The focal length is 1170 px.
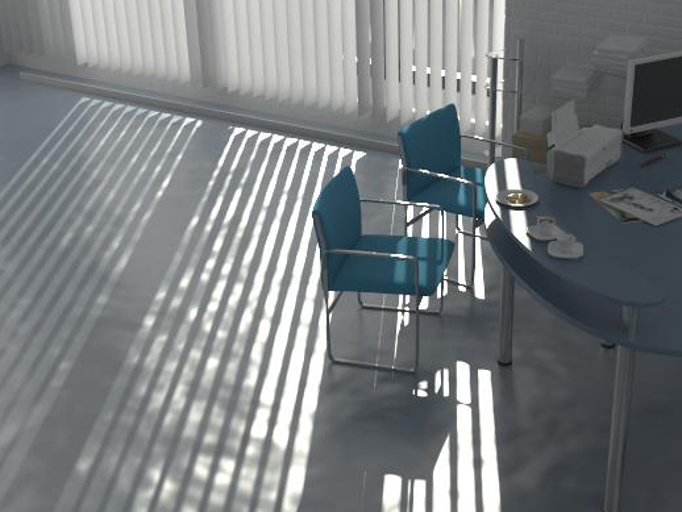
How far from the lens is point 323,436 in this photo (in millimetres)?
4548

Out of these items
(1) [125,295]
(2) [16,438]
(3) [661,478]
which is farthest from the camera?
(1) [125,295]

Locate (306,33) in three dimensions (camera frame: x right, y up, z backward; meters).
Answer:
(-0.21, 1.39, -7.30)

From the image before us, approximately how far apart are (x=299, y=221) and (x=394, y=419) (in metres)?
1.92

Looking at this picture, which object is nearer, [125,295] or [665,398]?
[665,398]

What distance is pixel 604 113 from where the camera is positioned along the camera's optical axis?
6358 mm

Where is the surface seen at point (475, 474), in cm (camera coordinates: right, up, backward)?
(50, -81, -429)

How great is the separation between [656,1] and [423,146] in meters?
1.49

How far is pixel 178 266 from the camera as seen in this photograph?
5886 millimetres

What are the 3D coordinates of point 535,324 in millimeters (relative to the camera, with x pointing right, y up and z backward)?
(881, -311, -5254)

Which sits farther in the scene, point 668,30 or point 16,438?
point 668,30

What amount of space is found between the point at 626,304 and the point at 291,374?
1.78m

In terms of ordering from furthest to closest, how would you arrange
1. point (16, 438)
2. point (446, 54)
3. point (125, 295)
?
point (446, 54)
point (125, 295)
point (16, 438)

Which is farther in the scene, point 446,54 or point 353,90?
point 353,90

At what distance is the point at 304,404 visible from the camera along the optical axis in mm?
4749

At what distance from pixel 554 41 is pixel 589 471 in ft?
9.42

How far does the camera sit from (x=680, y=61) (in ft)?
16.3

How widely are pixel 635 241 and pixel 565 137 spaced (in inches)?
29.0

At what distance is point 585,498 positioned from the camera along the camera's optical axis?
4.14 m

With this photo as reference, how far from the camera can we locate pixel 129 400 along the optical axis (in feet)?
15.8

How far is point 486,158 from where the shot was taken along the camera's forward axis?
705 cm

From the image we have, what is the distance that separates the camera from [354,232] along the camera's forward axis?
5.17 metres

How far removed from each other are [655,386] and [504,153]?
195 centimetres
